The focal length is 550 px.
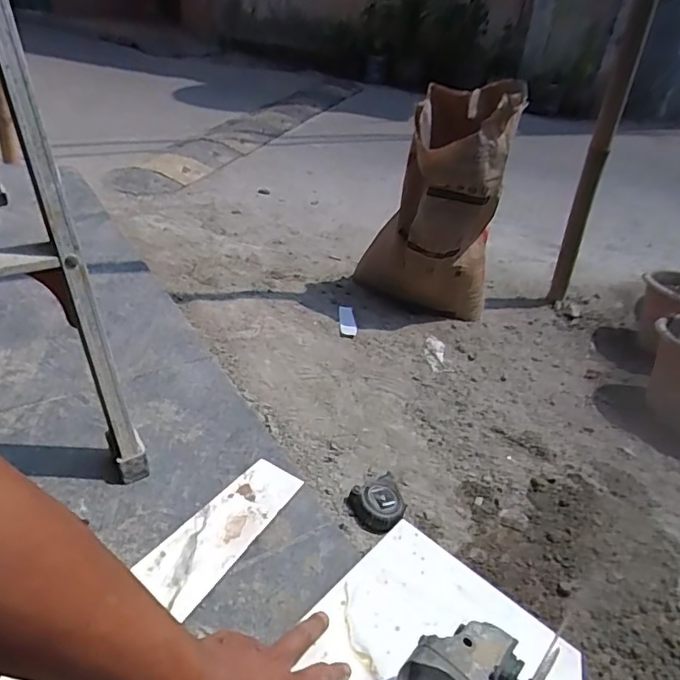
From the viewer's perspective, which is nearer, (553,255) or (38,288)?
(38,288)

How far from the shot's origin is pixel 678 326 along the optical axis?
1176mm

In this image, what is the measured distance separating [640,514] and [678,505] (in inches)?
4.17

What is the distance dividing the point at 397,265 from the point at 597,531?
0.753 meters

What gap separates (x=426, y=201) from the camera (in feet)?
3.968

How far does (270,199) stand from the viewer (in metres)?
2.142

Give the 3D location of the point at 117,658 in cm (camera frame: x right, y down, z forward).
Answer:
(-12.5, 17.8, 30.9)

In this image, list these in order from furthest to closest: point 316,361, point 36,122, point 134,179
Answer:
point 134,179 > point 316,361 > point 36,122

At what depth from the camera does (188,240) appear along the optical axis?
1.631m

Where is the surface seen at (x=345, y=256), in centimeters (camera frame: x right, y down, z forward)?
(1.6, -25.5, 169.2)

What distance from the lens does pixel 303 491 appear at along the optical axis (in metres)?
0.742

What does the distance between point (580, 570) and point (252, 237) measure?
140.8cm

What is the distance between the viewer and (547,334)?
4.760 ft

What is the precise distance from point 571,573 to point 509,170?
1905 millimetres

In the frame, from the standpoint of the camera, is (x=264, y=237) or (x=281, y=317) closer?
(x=281, y=317)

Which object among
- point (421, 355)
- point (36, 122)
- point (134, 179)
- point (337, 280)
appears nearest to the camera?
point (36, 122)

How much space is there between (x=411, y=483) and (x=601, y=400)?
23.27 inches

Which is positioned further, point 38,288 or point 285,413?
point 38,288

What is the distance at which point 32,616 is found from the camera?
272 mm

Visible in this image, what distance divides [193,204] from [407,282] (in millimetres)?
1069

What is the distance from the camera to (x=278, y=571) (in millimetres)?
648

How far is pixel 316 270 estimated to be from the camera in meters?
1.575

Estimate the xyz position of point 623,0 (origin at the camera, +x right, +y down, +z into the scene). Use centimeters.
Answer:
(113.0, -135.3, 220.2)
